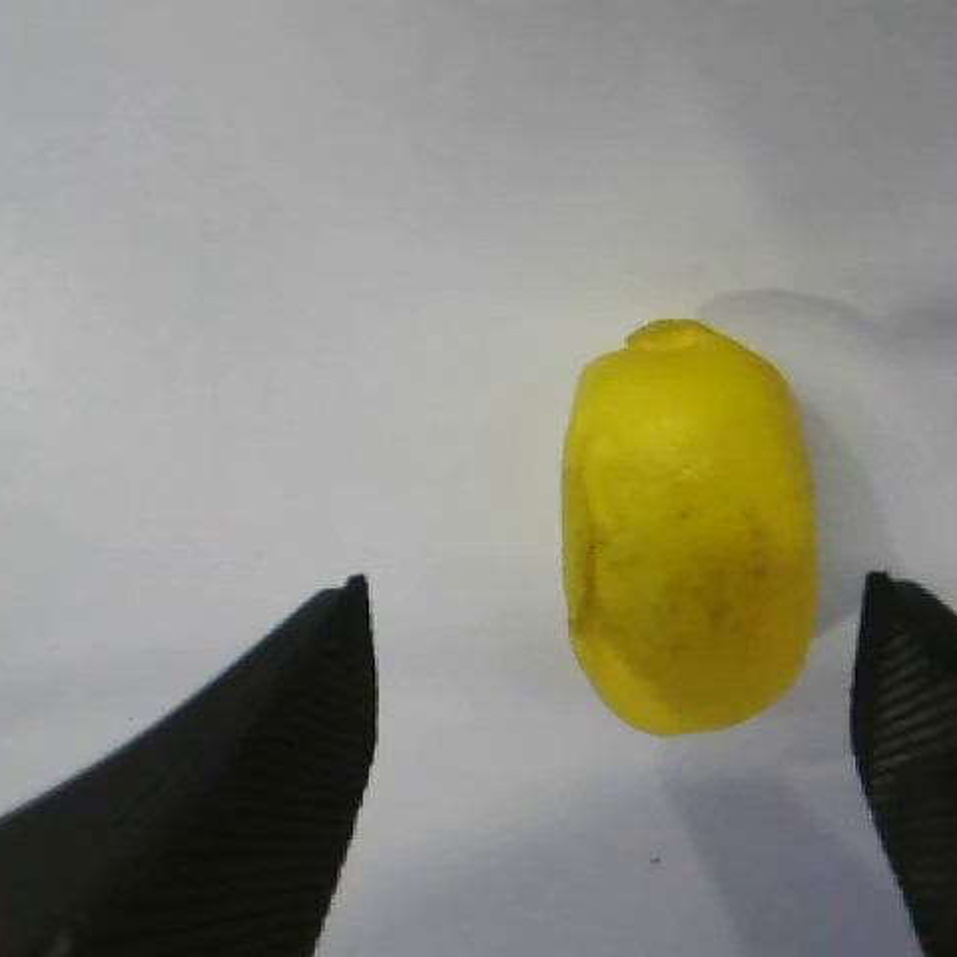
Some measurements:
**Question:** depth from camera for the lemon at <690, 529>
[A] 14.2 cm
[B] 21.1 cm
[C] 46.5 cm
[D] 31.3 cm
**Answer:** A

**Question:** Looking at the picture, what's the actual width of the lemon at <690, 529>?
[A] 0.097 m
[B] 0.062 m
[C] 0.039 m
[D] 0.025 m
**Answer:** C

